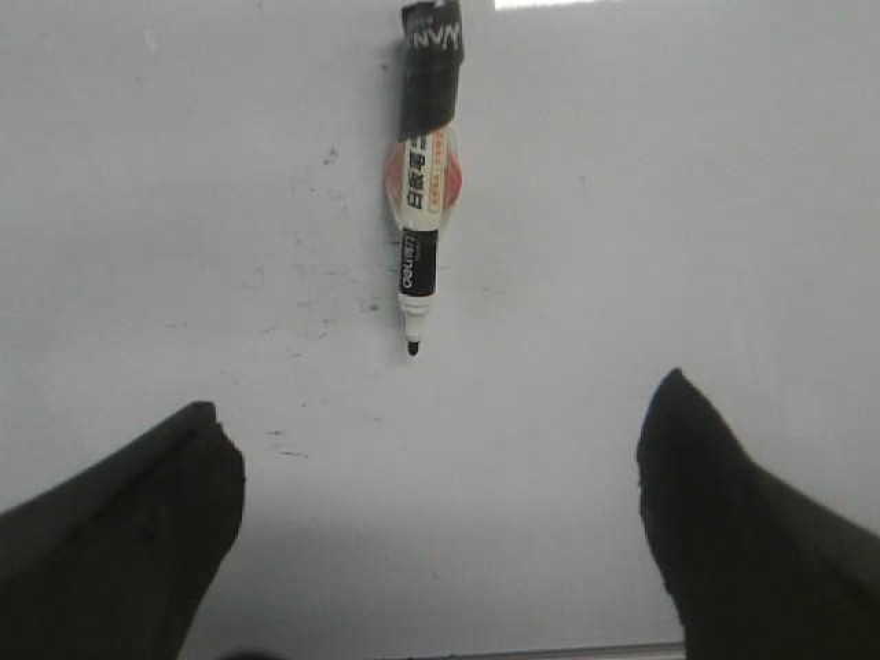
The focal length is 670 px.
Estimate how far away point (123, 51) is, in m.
0.255
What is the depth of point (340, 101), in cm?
26.2
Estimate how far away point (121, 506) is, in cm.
8.0
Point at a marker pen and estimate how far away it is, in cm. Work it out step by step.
Position in the image: (422, 172)
Edges: (387, 177), (459, 178)
Size in pixels = √((459 - 387)² + (178 - 177)²) = 72 px
True size ≈ 2.8 cm
Depth = focal length · true size / size in pixels = 670 · 2.8 / 72 = 26.1 cm
